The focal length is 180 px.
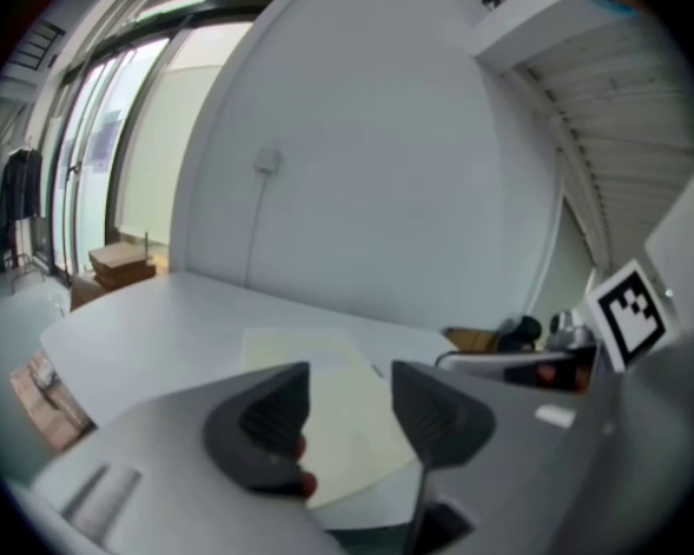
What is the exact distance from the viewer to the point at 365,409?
23.7 cm

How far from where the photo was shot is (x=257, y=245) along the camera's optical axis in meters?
0.660

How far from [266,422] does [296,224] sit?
2.239ft

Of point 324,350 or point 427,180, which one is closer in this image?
point 324,350

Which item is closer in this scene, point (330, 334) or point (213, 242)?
point (330, 334)

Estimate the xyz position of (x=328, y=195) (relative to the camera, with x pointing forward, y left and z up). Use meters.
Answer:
(0.650, 0.074, 0.320)

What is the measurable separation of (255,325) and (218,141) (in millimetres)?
722

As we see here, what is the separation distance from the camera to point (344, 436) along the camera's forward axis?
0.616 ft

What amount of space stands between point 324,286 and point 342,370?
46.2 cm

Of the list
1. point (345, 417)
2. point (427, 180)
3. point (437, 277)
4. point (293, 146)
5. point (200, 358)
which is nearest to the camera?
point (345, 417)

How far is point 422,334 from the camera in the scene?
2.241 feet

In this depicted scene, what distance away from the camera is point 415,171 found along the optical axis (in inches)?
26.46

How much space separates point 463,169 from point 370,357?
3.113ft

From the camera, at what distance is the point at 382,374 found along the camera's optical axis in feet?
1.350

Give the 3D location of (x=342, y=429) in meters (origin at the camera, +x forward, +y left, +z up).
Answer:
(0.197, 0.007, -0.205)

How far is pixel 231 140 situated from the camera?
52.5cm

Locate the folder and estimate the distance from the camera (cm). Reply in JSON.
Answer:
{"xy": [308, 352], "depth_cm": 33.7}

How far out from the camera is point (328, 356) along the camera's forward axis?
342 mm
